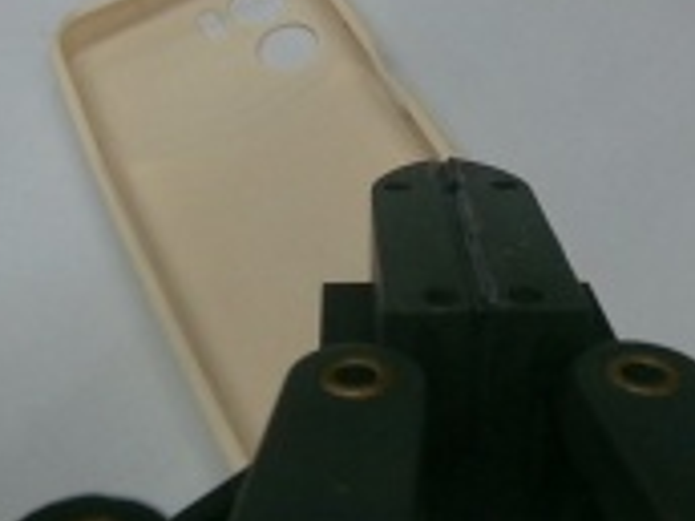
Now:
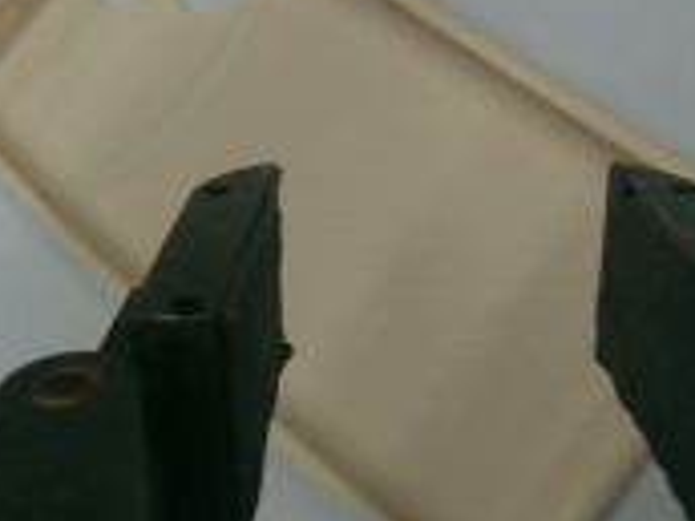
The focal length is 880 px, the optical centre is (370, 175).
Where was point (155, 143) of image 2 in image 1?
[216, 134]
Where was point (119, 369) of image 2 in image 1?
on the gripper
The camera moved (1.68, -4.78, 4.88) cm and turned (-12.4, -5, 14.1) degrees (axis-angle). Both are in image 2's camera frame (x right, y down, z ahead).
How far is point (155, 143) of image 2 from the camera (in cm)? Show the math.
Match in image 1: (216, 134)
Lens distortion: small
Corrected for the turn = (216, 134) rotated by (12.4, 5, -14.1) degrees = (261, -28)
Parallax in y = -28 - 143 = -171 px
Pixels from centre = -28 - 175 = -203 px
Depth = (focal length × move down - pixels from centre × move ahead) / parallax = (880 × (-4.78) - (-203) × 4.88) / (-171) = (-4206.4 - (-990.64)) / (-171) = -3215.76 / (-171) = 18.8 cm
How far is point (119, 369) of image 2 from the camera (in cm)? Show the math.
Match in image 1: it moves with the camera, so can't triangulate
Estimated depth ≈ 7.1 cm
